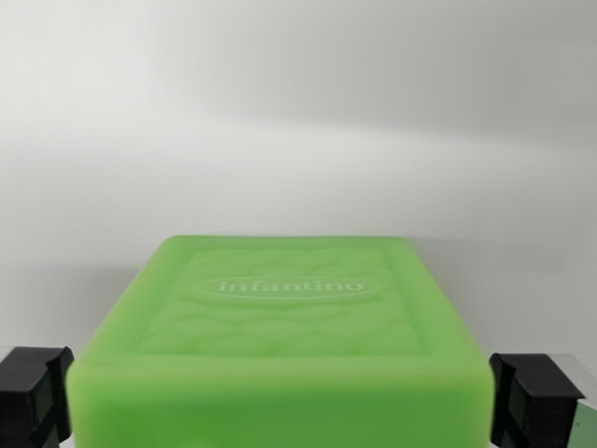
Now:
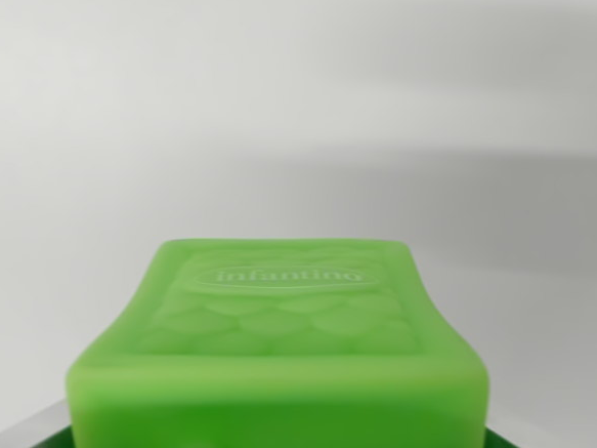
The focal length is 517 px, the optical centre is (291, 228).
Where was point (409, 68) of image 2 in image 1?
out of view
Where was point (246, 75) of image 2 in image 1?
[166, 10]
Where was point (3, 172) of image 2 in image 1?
out of view
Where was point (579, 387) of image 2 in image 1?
out of view
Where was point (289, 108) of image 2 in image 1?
[273, 93]
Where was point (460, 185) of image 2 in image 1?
out of view
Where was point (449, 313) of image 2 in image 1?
out of view
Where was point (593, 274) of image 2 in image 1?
out of view
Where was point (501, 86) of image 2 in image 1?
out of view
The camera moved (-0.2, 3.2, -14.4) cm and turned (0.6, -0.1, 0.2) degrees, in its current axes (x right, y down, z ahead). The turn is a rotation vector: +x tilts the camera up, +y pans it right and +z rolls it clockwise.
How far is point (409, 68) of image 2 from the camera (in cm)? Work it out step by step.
Match in image 1: out of view, so can't triangulate
Estimated depth ~ 24.1 cm
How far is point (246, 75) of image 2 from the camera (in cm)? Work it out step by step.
Match in image 1: (166, 10)
Lens distortion: small
Without the rotation = (166, 10) rotated by (-0.6, 0.1, -0.2) degrees = (167, 17)
Disparity in x = 167 - 246 = -79 px
Pixels from centre = 167 - 291 = -124 px
Depth = (focal length * move right - pixels from centre * move ahead) / disparity = (517 * (-0.2) - (-124) * (-14.4)) / (-79) = (-103.4 - 1785.6) / (-79) = -1889 / (-79) = 23.9 cm
